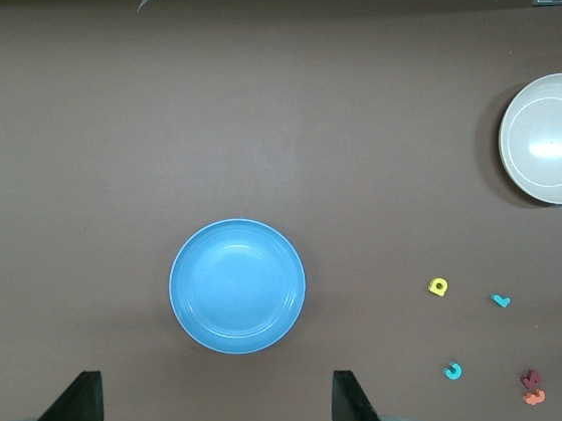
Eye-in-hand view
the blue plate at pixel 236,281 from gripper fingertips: 41.8 centimeters.
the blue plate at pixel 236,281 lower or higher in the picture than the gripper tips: Higher.
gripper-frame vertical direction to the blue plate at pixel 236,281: Down.
